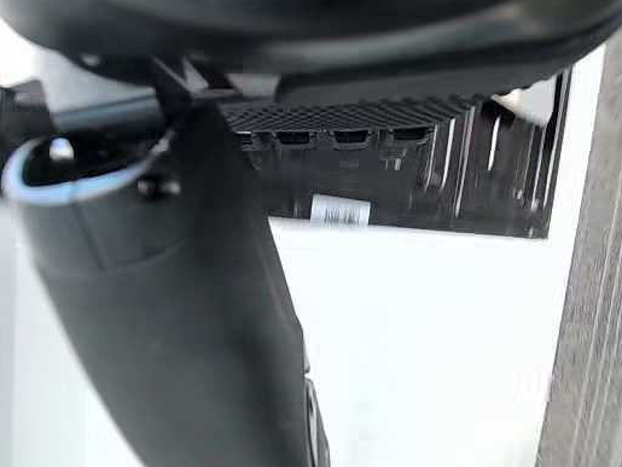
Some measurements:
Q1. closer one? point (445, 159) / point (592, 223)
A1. Point (445, 159).

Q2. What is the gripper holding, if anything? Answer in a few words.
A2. Nothing that can be seen

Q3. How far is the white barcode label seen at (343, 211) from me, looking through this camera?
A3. 273 millimeters.

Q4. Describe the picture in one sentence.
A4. Blurry dark gripper parts fill the left and top of the view, in front of a white surface and a black ribbed plastic object with a white barcode label, with a grey streaked surface at the right.

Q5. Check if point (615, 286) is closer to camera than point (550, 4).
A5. No.

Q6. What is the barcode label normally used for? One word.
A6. Scanning

